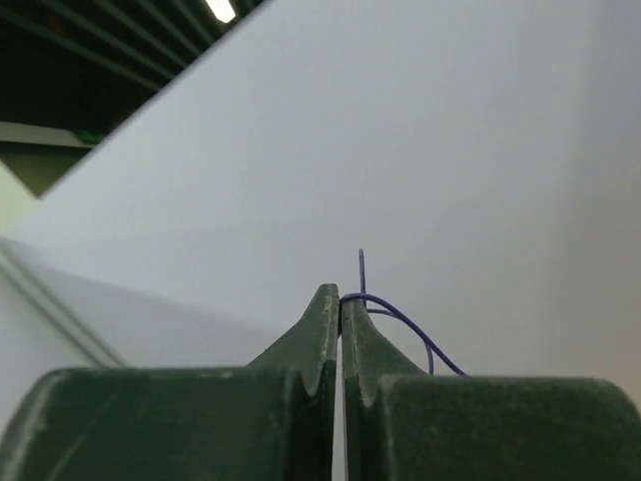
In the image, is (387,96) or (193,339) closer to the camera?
(387,96)

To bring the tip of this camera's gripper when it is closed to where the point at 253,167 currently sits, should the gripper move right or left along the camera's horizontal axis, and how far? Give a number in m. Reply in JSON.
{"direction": "left", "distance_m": 0.106}

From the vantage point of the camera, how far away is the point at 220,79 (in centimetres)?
63.0

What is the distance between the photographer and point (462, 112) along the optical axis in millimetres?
648

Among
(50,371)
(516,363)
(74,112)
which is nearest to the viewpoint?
(50,371)

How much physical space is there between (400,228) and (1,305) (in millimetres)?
579

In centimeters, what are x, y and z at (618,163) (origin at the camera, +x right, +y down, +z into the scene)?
(48.0, -12.4, 66.7)

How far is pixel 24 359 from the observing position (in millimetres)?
607

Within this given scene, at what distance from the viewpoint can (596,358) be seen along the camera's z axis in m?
0.726

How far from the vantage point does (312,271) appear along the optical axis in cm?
68.3

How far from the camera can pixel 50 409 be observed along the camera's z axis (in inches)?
1.33

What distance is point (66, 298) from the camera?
0.675m

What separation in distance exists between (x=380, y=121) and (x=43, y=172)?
253.1cm

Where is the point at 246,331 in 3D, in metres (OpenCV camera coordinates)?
(-0.117, 0.145, 0.696)

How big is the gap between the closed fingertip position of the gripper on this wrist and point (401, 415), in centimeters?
11.6

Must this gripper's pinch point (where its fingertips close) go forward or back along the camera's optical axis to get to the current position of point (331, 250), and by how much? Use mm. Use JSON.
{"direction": "forward", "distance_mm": 530}

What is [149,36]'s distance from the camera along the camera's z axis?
107.58 inches

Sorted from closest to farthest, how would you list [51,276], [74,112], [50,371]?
[50,371], [51,276], [74,112]

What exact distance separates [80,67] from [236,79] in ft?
7.890

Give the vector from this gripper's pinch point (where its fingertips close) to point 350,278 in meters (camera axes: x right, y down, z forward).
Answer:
(0.040, 0.040, 0.539)

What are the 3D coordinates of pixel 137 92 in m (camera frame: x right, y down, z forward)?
(-1.332, -1.079, 3.224)

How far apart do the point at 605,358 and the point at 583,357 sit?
0.137ft

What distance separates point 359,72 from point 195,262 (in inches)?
14.77

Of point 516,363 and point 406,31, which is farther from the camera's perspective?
point 516,363

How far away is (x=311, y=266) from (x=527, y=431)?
2.140 feet

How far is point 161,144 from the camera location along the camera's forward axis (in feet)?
2.107
